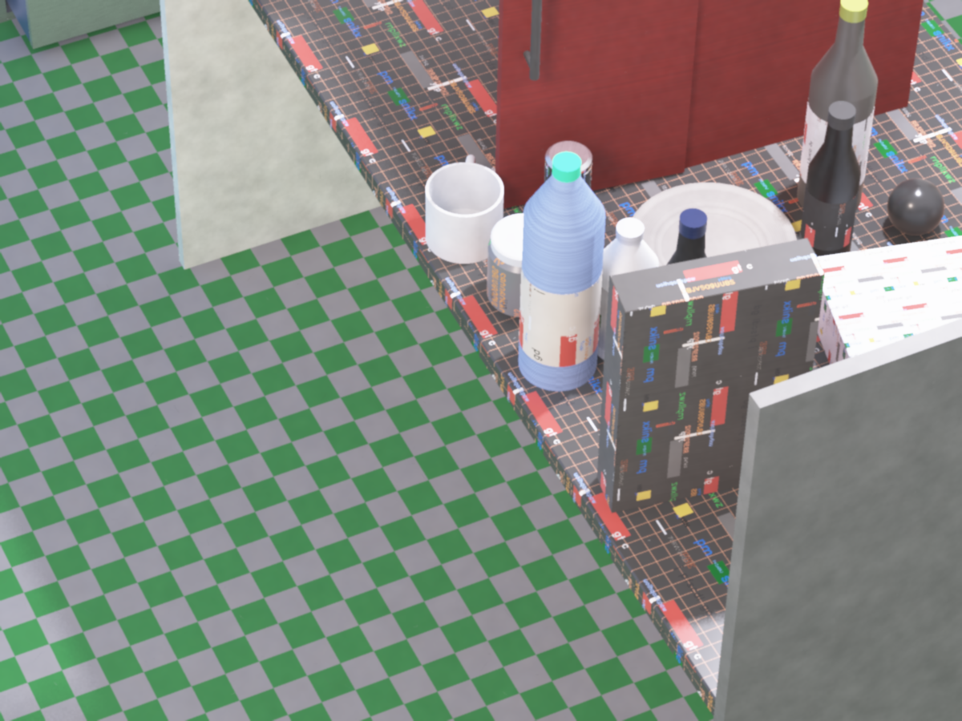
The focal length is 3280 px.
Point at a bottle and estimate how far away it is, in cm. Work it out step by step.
Pixel: (832, 187)
Edges: (807, 176), (859, 182)
Size in the image = √((859 − 807)² + (182 − 176)²) = 52 px
True size ≈ 5.8 cm
Depth = focal length × true size ÷ size in the image = 3280 × 5.8 ÷ 52 = 365.8 cm
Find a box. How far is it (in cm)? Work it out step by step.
Pixel: (698, 366)
Edges: (602, 396), (814, 355)
Size in the image = √((814 − 602)² + (396 − 355)²) = 216 px
True size ≈ 22.5 cm
Depth = focal length × true size ÷ size in the image = 3280 × 22.5 ÷ 216 = 341.7 cm
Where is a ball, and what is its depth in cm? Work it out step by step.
Pixel: (915, 207)
Edges: (890, 219), (941, 193)
Size in the image = √((941 − 890)² + (219 − 193)²) = 57 px
True size ≈ 6.6 cm
Depth = focal length × true size ÷ size in the image = 3280 × 6.6 ÷ 57 = 379.8 cm
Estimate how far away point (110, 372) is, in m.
4.715
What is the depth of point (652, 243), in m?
3.799
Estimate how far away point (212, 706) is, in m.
4.314
